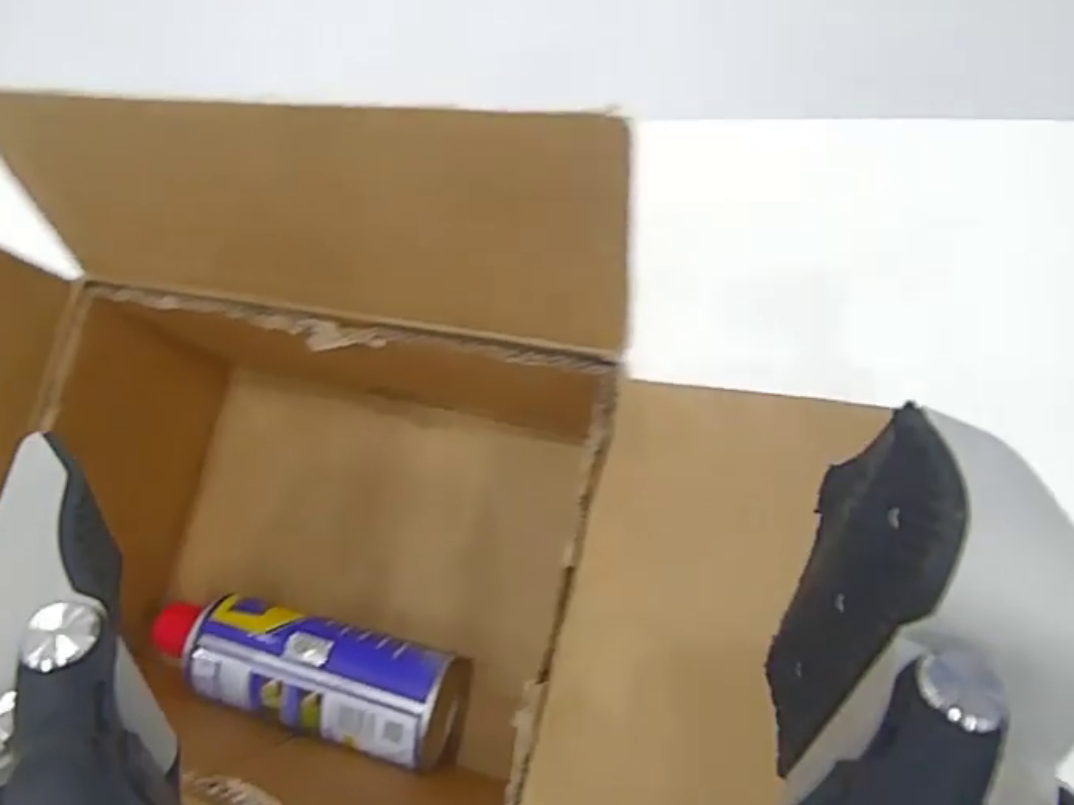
Question: Edge to edge, how wide is the spray can? No need to be exact.
Answer: approximately 6 centimetres

Question: What's the z-distance of the box from the camera? No need to be exact.
Answer: approximately 48 centimetres

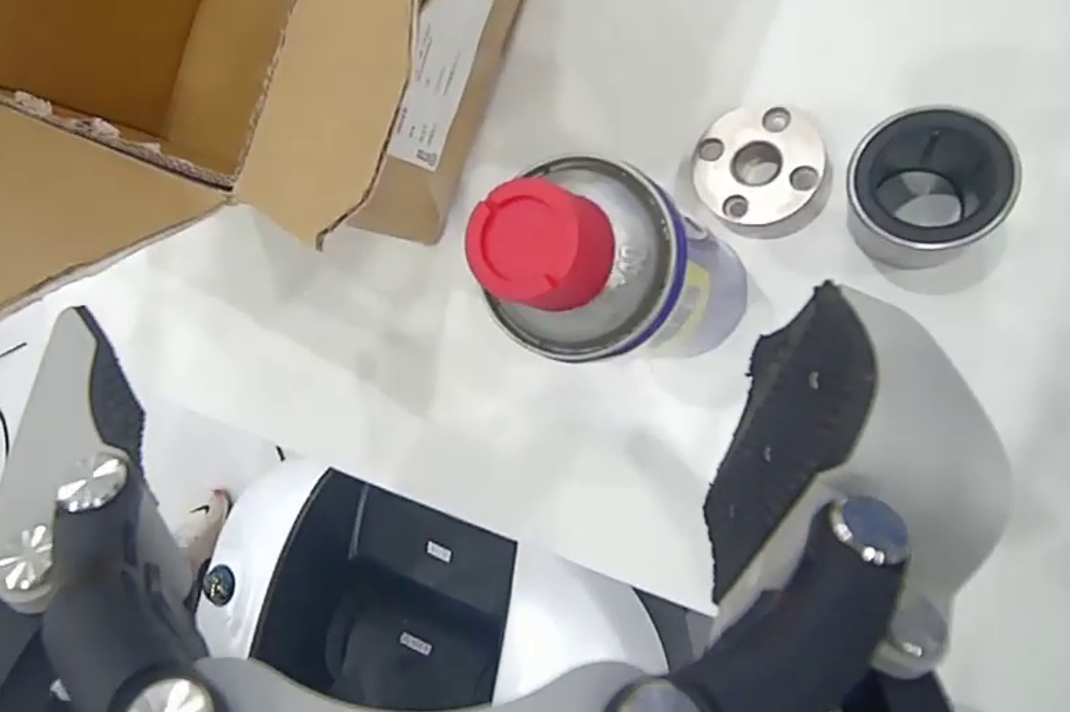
Question: Edge to edge, how wide is the short metal cylinder at pixel 758,161? No need to be exact.
Answer: approximately 6 centimetres

Question: What's the z-distance of the short metal cylinder at pixel 758,161 from the camera? No need to be exact.
Answer: approximately 31 centimetres

